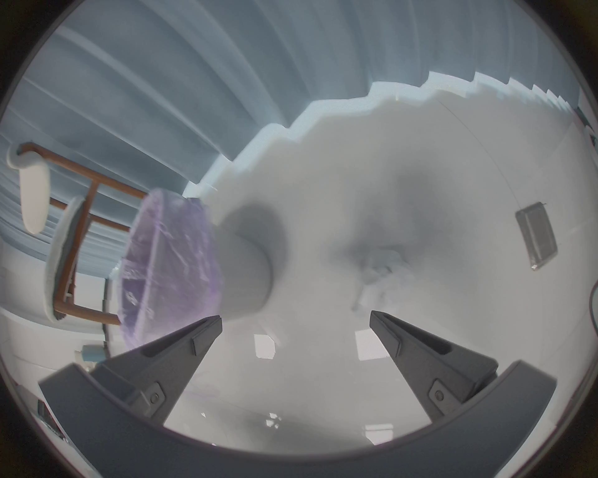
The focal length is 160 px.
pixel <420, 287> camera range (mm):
213
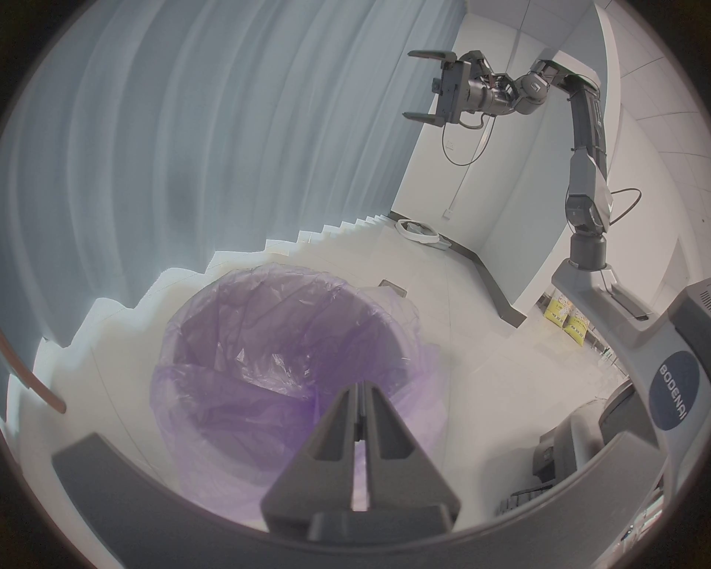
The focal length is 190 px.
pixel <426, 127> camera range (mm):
1466
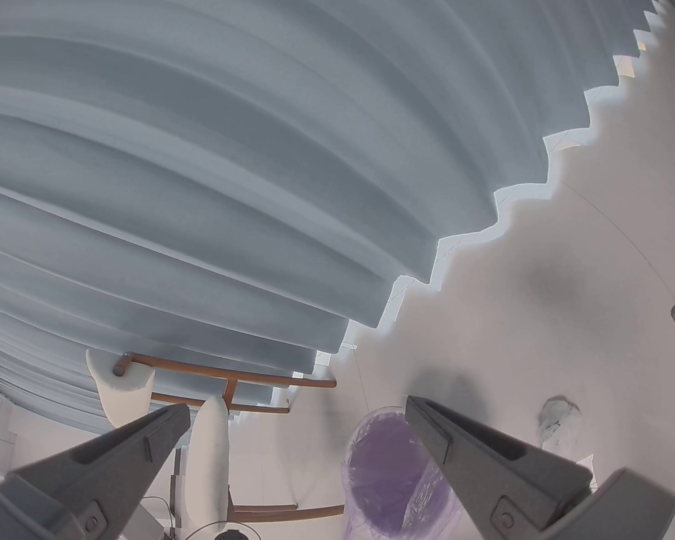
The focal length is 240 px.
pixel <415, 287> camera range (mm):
705
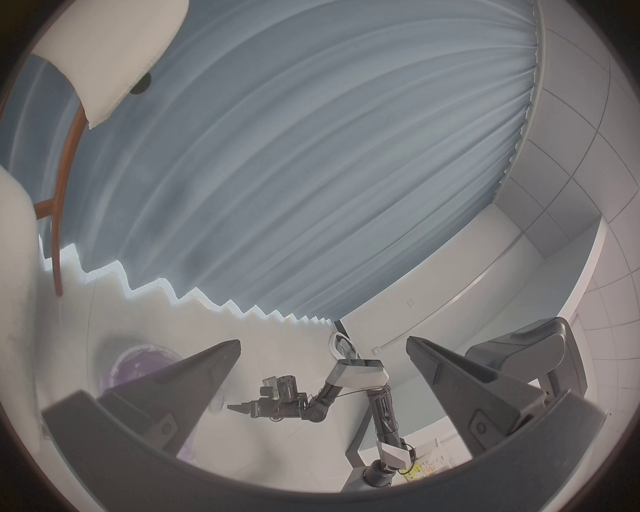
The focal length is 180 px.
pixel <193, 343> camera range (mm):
611
